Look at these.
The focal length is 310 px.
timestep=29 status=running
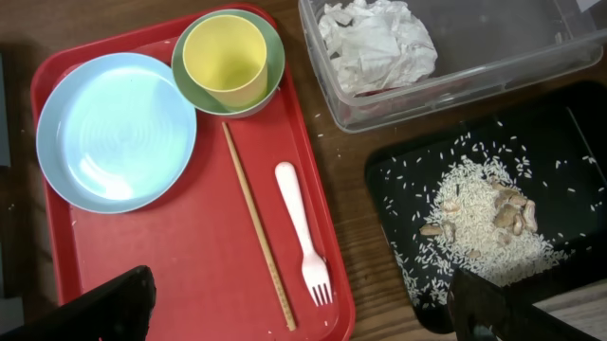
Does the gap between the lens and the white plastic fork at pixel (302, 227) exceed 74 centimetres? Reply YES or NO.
NO.

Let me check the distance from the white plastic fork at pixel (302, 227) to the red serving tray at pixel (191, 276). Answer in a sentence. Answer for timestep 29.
The direct distance between the white plastic fork at pixel (302, 227) and the red serving tray at pixel (191, 276) works out to 13.2 centimetres.

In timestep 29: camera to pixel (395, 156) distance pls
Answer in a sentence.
Pixel (395, 156) appears at a camera distance of 34.5 centimetres.

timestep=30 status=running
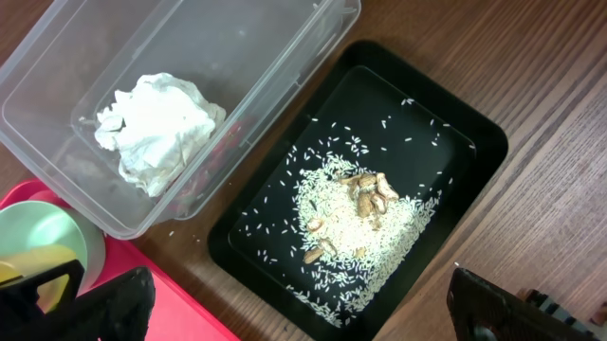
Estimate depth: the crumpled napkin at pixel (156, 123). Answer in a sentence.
Relative to the camera, the crumpled napkin at pixel (156, 123) sits at a depth of 30.8 centimetres.

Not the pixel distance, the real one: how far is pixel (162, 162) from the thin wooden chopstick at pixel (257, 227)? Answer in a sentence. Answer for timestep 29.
In the real scene, pixel (162, 162) and the thin wooden chopstick at pixel (257, 227) are separated by 13.2 centimetres, point to point.

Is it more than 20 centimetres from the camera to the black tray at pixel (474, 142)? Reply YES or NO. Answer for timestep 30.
YES.

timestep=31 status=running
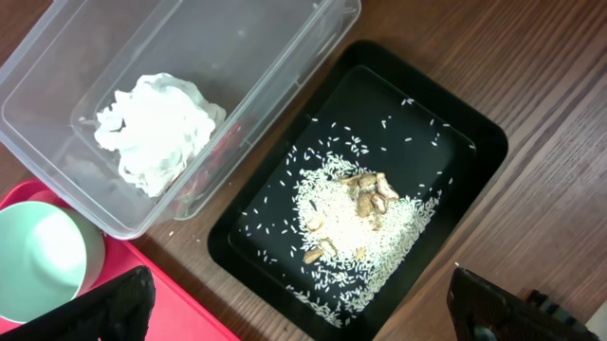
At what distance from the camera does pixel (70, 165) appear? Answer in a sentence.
Seen from the camera, pixel (70, 165) lies at a depth of 29.1 centimetres.

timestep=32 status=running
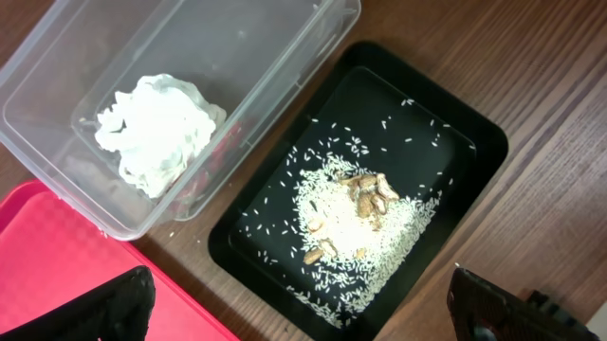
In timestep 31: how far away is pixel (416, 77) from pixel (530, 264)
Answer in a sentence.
From pixel (530, 264) to pixel (416, 77) it is 23.0 centimetres.

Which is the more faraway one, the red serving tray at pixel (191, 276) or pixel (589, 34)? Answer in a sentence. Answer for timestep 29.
Of the red serving tray at pixel (191, 276) and pixel (589, 34), the one with the larger depth is the red serving tray at pixel (191, 276).

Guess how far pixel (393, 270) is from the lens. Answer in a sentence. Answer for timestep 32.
The distance between the camera and pixel (393, 270) comes out to 32.3 centimetres.

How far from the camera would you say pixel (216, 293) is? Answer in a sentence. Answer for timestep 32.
Along the camera's viewing axis, pixel (216, 293) is 33.7 centimetres out.

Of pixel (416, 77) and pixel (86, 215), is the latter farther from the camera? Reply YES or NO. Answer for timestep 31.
NO.

